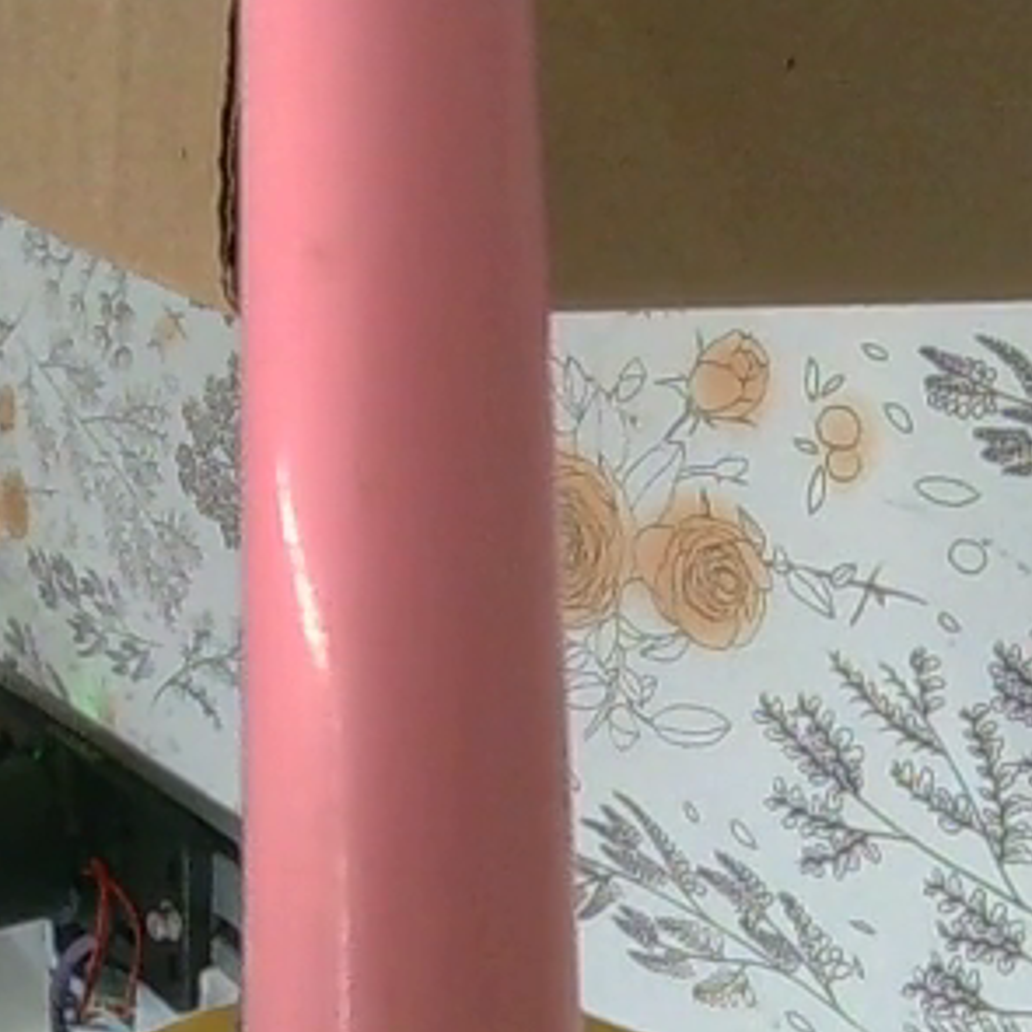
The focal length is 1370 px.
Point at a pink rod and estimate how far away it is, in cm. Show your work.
Position in the image: (411, 1002)
Edges: (245, 550), (550, 548)
Size in pixels = √((550 - 245)² + (550 - 548)²) = 305 px
Actual size ≈ 1.1 cm
Distance from the camera = focal length × actual size / size in pixels = 1370 × 1.1 / 305 = 4.9 cm
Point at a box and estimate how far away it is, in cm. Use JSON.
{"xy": [893, 33], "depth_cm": 11.8}
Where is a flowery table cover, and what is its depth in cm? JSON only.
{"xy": [1026, 662], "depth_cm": 21.7}
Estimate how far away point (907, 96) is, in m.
0.122
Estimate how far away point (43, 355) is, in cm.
52.3
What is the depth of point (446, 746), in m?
0.048
